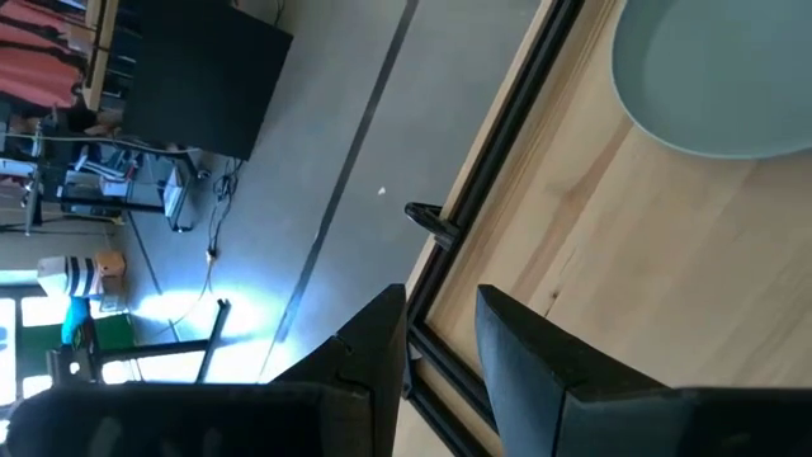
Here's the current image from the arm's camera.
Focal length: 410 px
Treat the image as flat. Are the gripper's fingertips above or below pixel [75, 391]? Above.
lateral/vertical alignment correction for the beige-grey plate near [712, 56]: Right: 8.5 inches, up: 2.9 inches.
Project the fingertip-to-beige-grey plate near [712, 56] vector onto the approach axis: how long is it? 9.2 inches.
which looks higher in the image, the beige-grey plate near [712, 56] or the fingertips The beige-grey plate near [712, 56].
